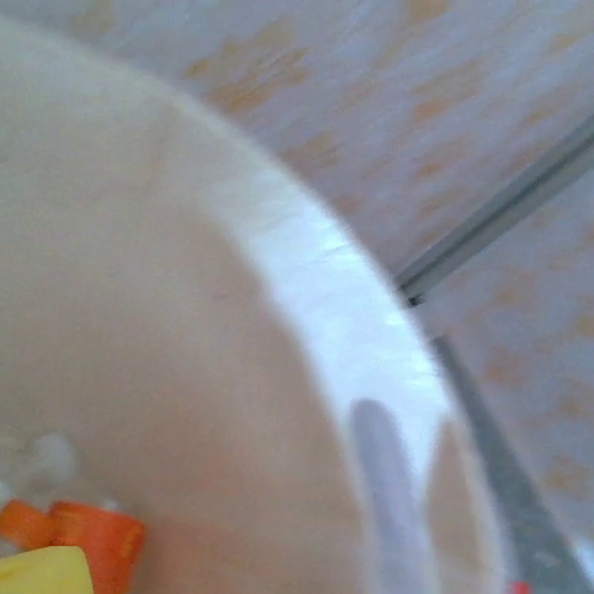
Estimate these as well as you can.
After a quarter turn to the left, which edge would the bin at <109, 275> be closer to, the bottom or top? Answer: bottom
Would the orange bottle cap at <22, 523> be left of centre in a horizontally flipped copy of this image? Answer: no
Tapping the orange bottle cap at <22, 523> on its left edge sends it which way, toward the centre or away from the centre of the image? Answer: toward the centre
